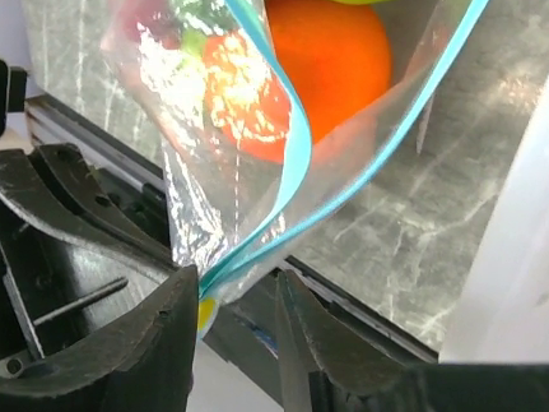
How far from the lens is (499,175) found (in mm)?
222

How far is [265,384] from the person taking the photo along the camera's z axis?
413mm

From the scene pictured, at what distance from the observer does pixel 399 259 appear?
27.8cm

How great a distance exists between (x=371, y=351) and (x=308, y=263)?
24.8cm

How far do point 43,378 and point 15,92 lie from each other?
0.712 ft

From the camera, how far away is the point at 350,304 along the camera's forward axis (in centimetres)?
32.1

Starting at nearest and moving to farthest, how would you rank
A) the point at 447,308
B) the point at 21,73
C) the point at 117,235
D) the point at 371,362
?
the point at 371,362, the point at 117,235, the point at 21,73, the point at 447,308

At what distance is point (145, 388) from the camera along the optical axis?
86mm

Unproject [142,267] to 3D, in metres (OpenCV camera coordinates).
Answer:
(-0.049, 0.022, 0.181)

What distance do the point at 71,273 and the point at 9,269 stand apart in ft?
0.085

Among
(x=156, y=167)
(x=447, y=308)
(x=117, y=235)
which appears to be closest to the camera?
(x=117, y=235)

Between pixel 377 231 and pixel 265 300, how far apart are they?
0.128m

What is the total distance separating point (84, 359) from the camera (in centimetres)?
8.0

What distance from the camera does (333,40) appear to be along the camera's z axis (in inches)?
7.51

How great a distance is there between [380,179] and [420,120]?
0.135 ft

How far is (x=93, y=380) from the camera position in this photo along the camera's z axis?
0.210 feet

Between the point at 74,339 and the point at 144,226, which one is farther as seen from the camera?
the point at 144,226

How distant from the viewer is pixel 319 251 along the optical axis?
32.3cm

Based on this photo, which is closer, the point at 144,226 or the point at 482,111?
the point at 482,111

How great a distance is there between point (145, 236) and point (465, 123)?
0.484 feet

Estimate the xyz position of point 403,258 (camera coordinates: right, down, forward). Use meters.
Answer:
(0.070, 0.029, 0.275)

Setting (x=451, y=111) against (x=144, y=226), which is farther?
(x=144, y=226)

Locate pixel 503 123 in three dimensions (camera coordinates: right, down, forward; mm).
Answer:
(96, -35, 213)
